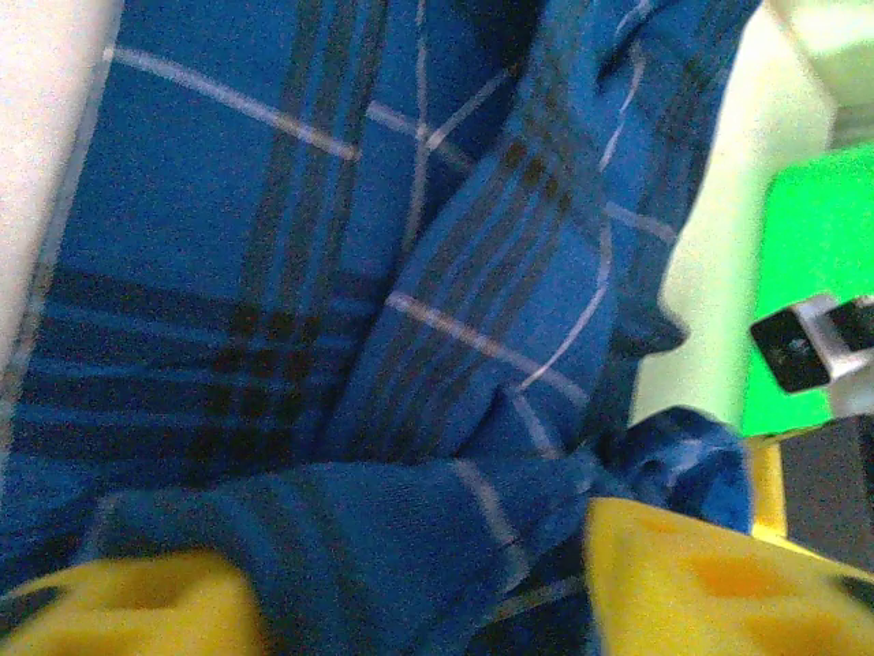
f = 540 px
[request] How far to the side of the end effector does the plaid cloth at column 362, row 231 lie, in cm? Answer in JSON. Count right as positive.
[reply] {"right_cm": -2.4}
